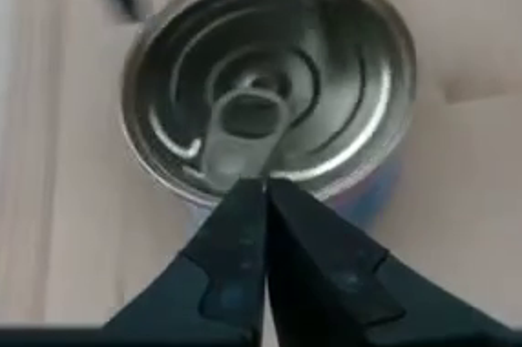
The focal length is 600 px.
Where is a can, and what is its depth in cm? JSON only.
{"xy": [281, 28], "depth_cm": 16.7}
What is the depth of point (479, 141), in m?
0.196
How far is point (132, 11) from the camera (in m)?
0.173
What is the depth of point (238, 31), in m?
0.167
